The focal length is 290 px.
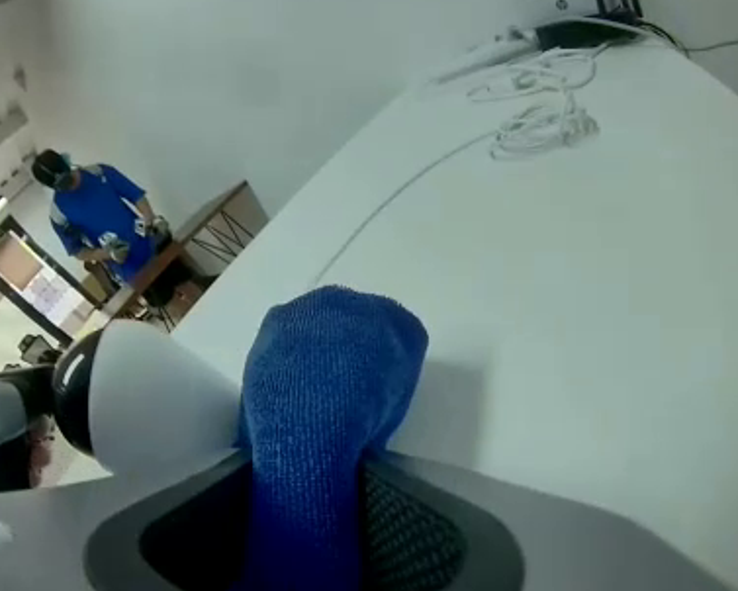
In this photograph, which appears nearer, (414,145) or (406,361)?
(406,361)

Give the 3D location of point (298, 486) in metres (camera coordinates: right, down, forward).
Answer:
(-0.020, 0.059, 0.079)

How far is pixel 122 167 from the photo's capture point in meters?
1.59

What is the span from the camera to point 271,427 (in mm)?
89

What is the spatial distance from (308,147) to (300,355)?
1.16m

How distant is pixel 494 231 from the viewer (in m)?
0.19

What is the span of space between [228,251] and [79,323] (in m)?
3.28

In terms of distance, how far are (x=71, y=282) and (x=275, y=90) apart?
4166mm

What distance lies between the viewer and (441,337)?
15.3 centimetres

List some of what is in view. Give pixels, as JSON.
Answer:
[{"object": "router", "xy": [570, 10]}]

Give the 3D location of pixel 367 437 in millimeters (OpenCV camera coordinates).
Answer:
(0, 50, 98)

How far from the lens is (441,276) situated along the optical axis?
18.5 cm

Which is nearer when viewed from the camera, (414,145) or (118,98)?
(414,145)

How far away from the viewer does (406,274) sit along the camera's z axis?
0.667 feet

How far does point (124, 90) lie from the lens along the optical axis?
41.90 inches

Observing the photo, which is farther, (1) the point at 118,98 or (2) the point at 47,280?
(2) the point at 47,280

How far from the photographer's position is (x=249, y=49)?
0.80 m
